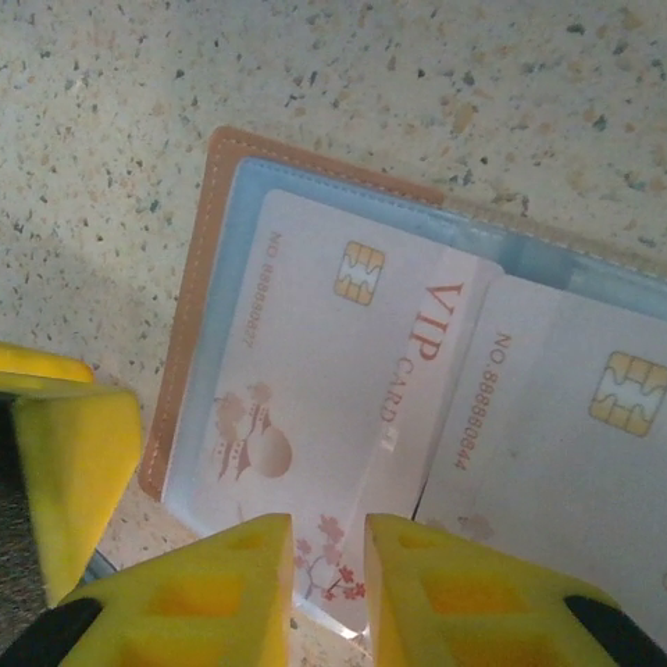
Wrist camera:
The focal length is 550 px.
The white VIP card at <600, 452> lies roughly 48 millimeters from the fingertips.
